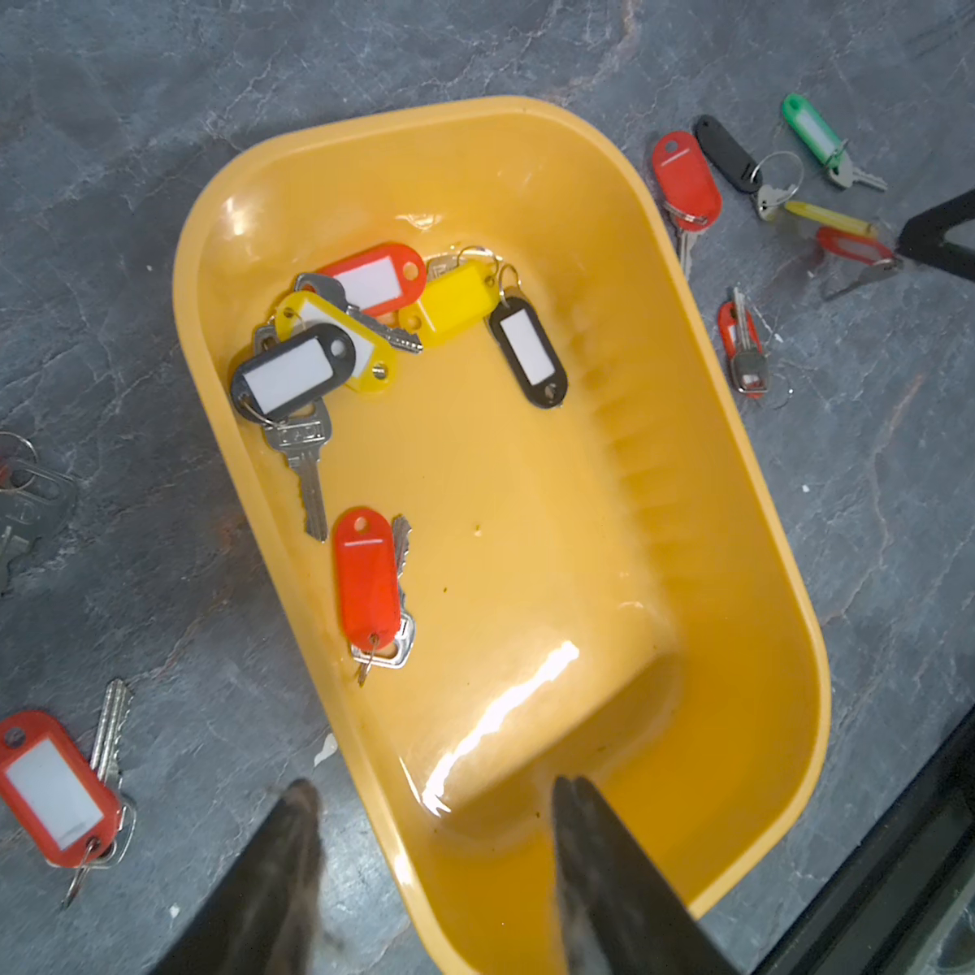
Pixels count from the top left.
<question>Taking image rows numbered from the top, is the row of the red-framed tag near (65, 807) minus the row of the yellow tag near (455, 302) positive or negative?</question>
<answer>positive</answer>
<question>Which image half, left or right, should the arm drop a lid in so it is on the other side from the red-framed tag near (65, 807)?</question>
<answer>right</answer>
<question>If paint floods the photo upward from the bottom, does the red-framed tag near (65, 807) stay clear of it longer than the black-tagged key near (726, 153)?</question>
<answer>no</answer>
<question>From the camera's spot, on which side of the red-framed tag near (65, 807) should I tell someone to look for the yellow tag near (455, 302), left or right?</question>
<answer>right</answer>
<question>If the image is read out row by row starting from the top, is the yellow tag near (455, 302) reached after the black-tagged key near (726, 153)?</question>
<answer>yes</answer>
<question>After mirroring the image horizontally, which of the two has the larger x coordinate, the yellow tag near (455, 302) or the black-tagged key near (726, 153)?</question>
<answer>the yellow tag</answer>
